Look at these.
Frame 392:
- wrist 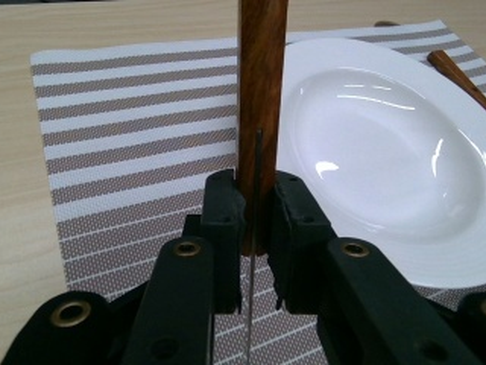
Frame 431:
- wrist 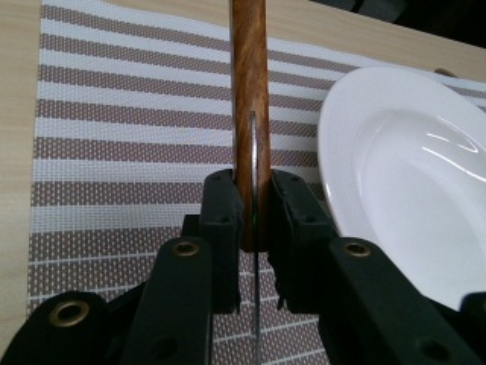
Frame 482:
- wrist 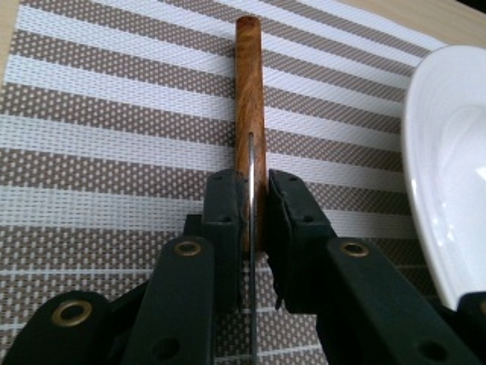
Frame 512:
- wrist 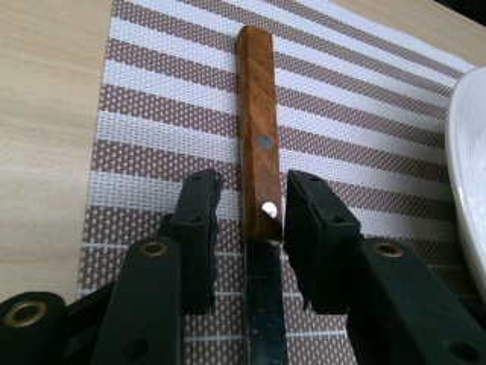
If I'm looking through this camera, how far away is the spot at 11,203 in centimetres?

8.6 cm or so.

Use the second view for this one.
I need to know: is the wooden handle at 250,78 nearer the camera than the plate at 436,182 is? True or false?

True.

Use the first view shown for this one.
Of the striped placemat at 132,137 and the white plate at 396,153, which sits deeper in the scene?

The white plate is farther.

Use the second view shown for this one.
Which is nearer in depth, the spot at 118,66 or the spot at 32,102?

The spot at 32,102 sits closer.

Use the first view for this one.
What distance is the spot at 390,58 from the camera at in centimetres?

It's 28.6 cm away.

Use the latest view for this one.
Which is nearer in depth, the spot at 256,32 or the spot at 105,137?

That would be the spot at 105,137.

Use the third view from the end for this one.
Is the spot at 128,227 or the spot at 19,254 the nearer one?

That's the spot at 19,254.

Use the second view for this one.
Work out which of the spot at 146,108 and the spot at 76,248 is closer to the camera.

The spot at 76,248, by the look of it.

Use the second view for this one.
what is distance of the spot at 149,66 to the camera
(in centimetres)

Roughly 19.0 cm.

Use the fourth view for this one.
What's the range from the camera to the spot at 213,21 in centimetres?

Looks like 15.2 cm.

